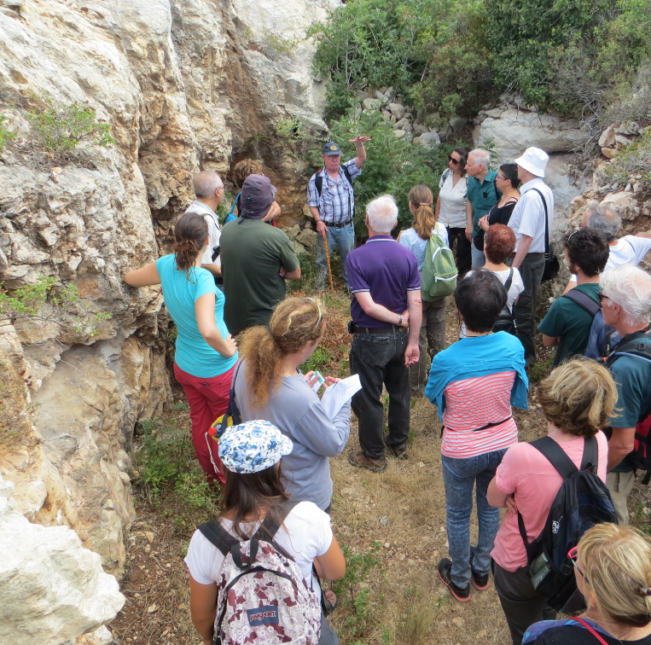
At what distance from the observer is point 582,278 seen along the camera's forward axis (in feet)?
11.5

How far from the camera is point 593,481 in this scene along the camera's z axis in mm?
2049

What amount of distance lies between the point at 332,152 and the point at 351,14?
3178 millimetres

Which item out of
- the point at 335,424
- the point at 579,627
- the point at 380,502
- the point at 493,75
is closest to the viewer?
the point at 579,627

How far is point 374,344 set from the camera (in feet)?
13.0

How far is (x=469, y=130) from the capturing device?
8156 millimetres

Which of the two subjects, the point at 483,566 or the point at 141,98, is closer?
the point at 483,566

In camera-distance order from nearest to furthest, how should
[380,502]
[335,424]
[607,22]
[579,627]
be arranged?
1. [579,627]
2. [335,424]
3. [380,502]
4. [607,22]

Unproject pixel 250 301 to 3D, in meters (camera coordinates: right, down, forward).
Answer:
(-0.60, -0.17, 4.05)

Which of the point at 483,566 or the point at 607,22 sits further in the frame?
the point at 607,22

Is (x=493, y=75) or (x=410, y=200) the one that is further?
(x=493, y=75)

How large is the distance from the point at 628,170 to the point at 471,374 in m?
4.08

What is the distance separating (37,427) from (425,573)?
2.62 meters

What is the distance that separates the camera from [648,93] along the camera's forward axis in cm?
568

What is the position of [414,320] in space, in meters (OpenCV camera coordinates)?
(0.69, -0.02, 3.96)

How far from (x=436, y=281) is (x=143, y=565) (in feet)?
10.3

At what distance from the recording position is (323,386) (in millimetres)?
5184

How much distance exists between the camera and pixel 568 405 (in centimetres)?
208

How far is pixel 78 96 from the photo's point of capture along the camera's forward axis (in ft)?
11.6

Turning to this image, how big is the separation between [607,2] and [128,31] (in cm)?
598

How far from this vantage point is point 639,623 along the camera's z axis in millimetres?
1487

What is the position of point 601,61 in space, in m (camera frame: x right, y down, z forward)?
(3.55, -3.36, 6.53)

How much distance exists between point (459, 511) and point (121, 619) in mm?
2040
